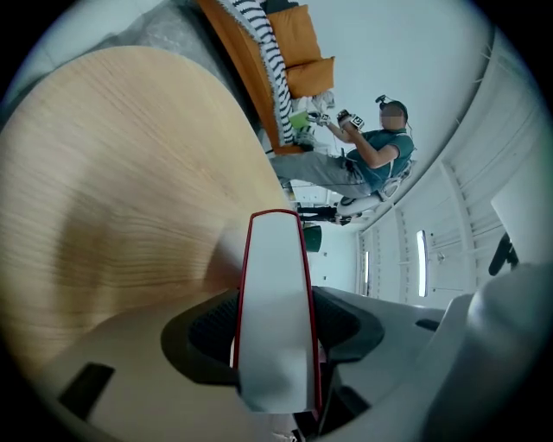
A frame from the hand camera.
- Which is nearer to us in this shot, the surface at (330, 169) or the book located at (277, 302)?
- Looking at the surface at (330, 169) and the book located at (277, 302), what sits nearer the lens is the book located at (277, 302).
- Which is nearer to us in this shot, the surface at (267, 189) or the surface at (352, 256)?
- Looking at the surface at (267, 189) and the surface at (352, 256), what sits nearer the lens is the surface at (267, 189).
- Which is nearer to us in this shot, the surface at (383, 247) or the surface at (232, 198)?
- Looking at the surface at (383, 247) and the surface at (232, 198), what sits nearer the lens is the surface at (232, 198).
